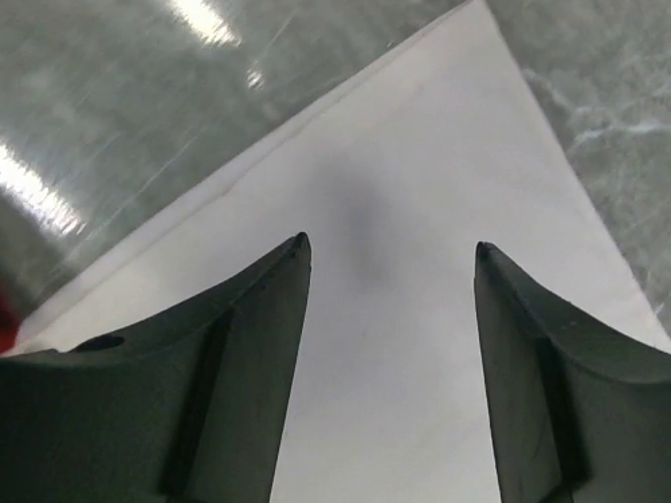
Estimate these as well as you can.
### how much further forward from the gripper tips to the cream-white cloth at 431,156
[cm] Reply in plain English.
To be level with the cream-white cloth at 431,156, the gripper must still advance 10.7 centimeters.

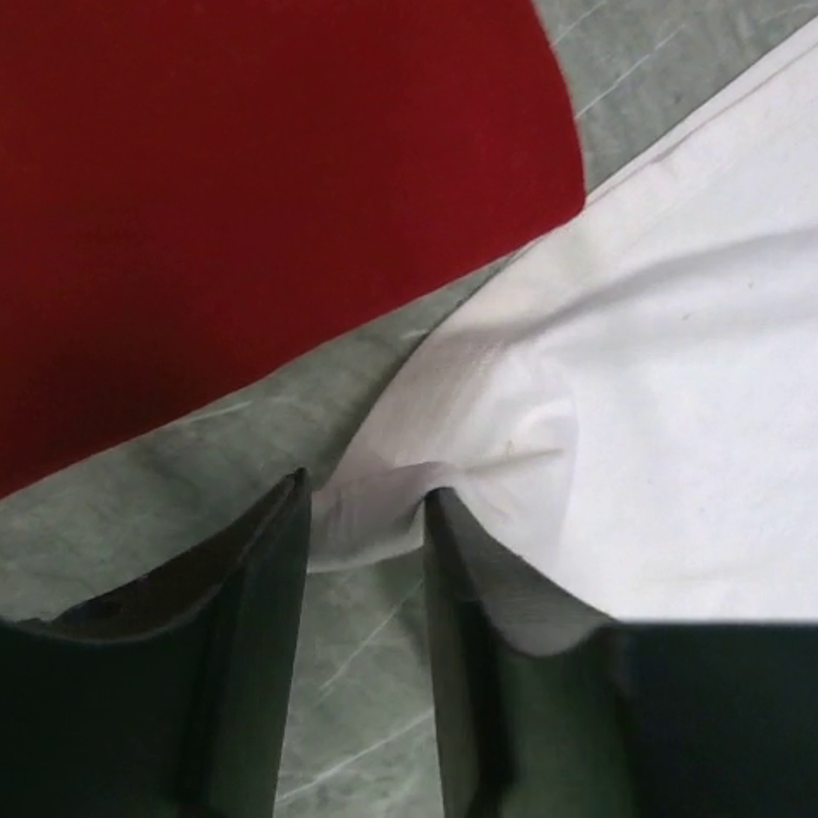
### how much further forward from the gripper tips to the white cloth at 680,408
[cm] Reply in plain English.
To be level with the white cloth at 680,408, the gripper must still advance 8.4 centimeters.

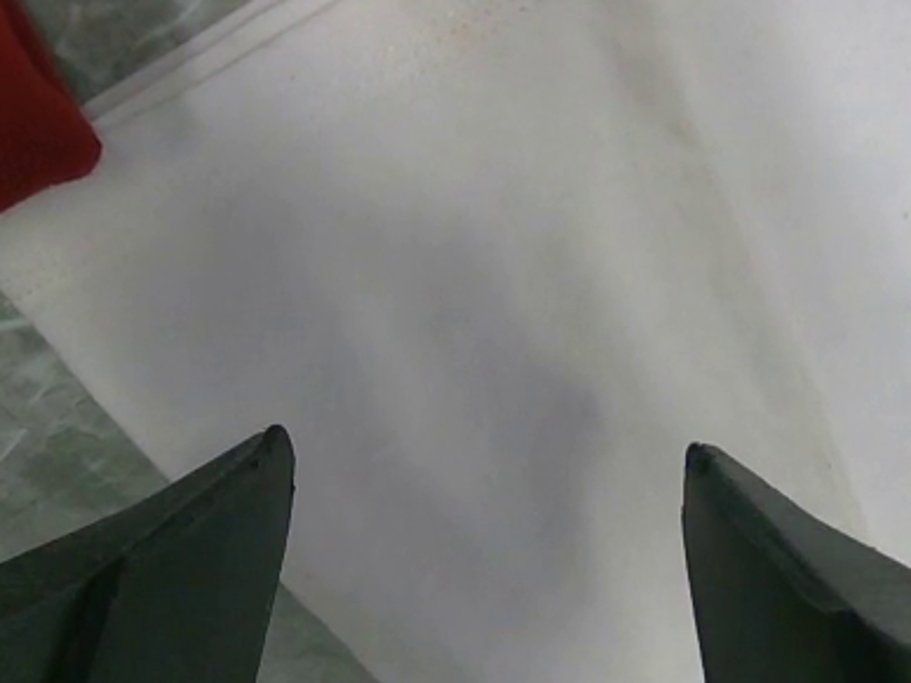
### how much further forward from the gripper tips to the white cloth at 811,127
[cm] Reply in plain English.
To be level with the white cloth at 811,127, the gripper must still advance 8.3 centimeters.

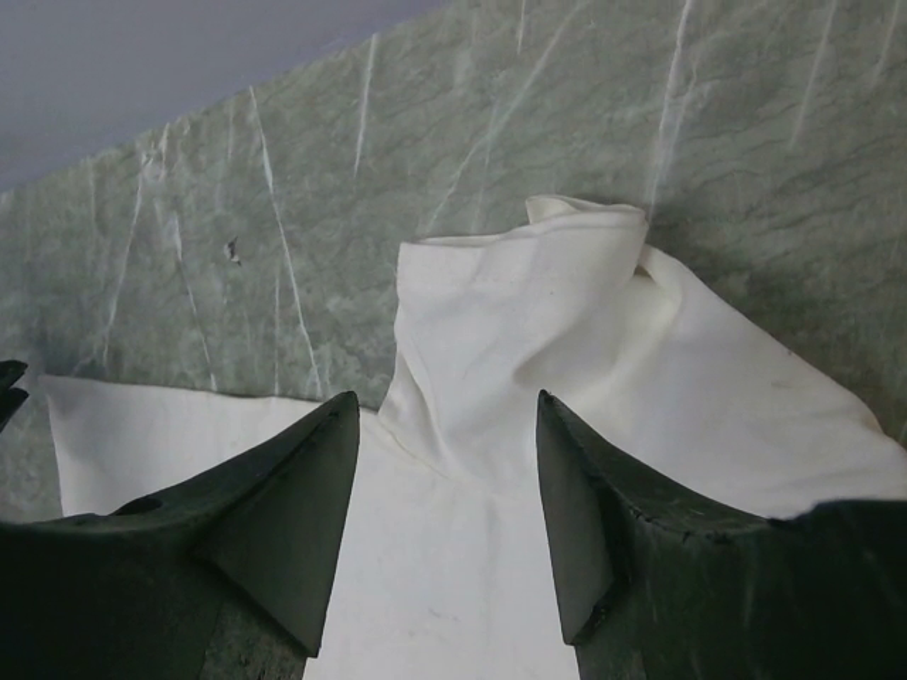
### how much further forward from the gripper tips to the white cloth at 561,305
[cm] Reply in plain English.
To be level with the white cloth at 561,305, the gripper must still advance 5.0 centimeters.

